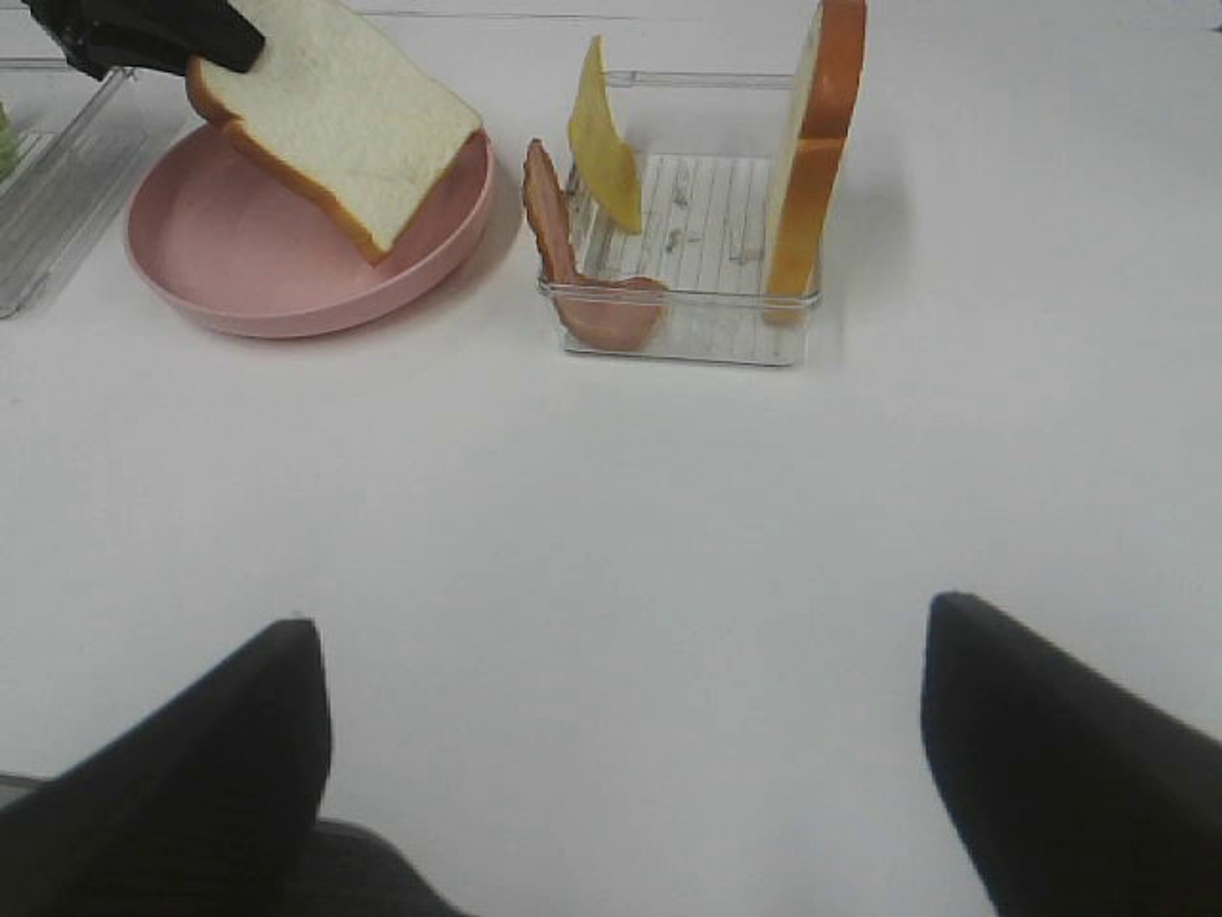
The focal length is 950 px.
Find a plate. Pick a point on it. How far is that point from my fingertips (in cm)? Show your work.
Where the fingertips would meet: pixel (612, 670), depth ≈ 12.0 cm
Plate: pixel (235, 249), depth ≈ 54.5 cm
Ahead = object depth - fingertip depth = 54.5 - 12.0 = 42.5 cm
Right of the fingertips ≈ -21.3 cm
Down from the fingertips ≈ -12.9 cm
Straight-line distance = sqrt(ahead^2 + right^2 + down^2) = sqrt(42.5^2 + (-21.3)^2 + (-12.9)^2) = 49.3 cm
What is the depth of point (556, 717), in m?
0.37
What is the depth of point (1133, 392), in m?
0.45
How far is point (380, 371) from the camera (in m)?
0.49
